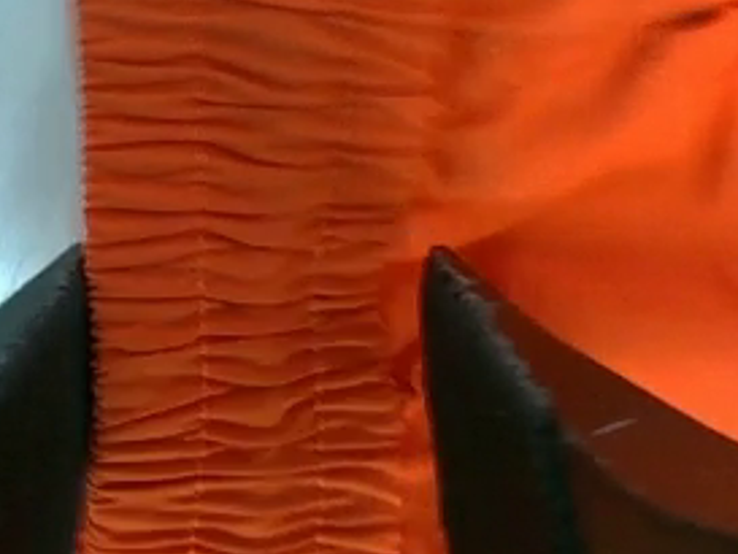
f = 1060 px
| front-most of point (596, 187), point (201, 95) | Point (201, 95) |
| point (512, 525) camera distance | 10 cm |
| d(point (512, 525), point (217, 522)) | 5 cm |
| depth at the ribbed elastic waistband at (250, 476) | 14 cm |
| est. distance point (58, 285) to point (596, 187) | 9 cm |
